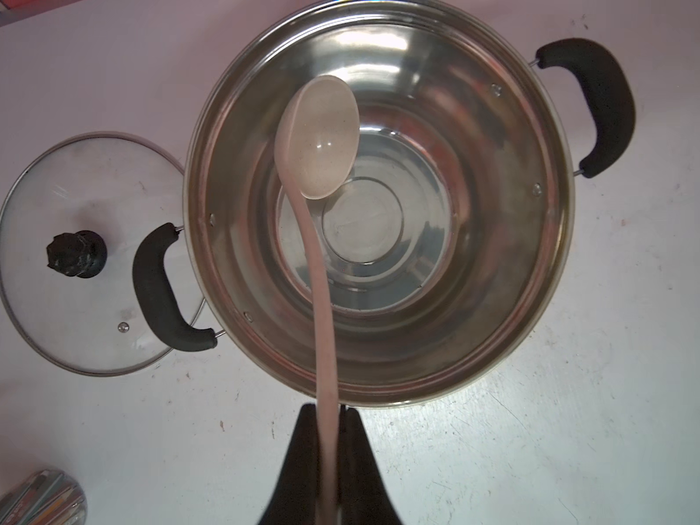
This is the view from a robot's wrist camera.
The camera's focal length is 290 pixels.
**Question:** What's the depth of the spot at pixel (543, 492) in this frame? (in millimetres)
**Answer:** Around 328 millimetres.

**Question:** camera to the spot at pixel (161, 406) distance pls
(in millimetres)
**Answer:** Around 315 millimetres.

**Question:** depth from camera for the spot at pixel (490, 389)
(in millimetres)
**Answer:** I'd say 326 millimetres.

